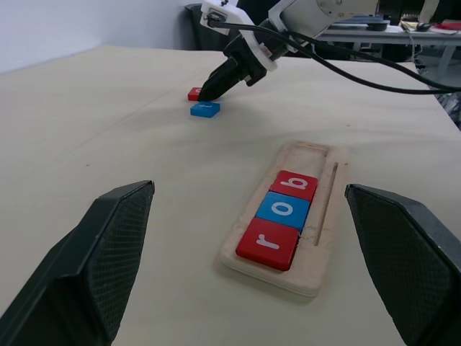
* **the red block near (268, 243) width (real):** 0.03 m
* **required jaw opening for the blue block near (287, 210):** 0.03 m
